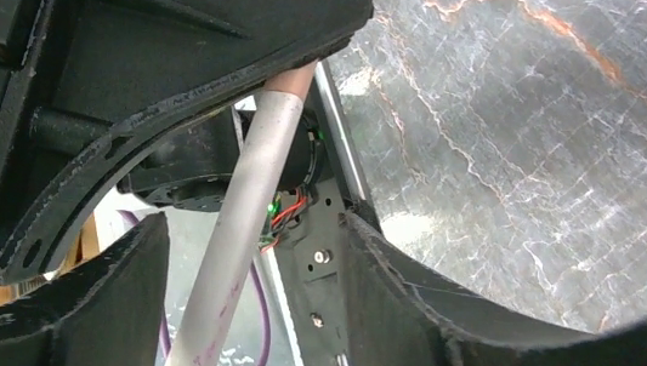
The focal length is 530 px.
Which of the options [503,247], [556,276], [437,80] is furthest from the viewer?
[437,80]

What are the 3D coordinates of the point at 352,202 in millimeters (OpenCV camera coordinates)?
(19, 14, 380)

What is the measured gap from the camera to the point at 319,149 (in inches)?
15.42

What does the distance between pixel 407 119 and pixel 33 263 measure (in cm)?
26.5

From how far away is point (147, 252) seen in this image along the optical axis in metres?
0.112

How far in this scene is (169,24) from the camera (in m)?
0.132

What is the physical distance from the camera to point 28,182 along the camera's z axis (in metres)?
0.118

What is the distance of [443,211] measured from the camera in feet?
1.084

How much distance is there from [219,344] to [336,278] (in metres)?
0.266

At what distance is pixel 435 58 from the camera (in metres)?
0.329

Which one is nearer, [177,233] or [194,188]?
[194,188]

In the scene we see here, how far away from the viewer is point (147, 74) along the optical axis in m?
0.130

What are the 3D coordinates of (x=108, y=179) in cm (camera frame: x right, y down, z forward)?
(-5.8, -0.1, 13.5)

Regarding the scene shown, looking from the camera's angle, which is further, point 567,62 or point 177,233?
point 177,233

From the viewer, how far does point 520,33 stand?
289 mm

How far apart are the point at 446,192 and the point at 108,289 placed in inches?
10.47

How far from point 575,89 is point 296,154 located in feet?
0.611

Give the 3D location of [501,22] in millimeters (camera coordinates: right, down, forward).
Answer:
(96, -88, 296)

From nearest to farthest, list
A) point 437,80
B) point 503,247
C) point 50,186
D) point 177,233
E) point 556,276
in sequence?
point 50,186, point 556,276, point 503,247, point 437,80, point 177,233

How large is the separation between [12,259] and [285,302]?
1.154 feet

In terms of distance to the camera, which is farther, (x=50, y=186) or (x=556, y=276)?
(x=556, y=276)

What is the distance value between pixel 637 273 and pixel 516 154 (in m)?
0.078

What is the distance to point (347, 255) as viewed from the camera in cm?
13.2
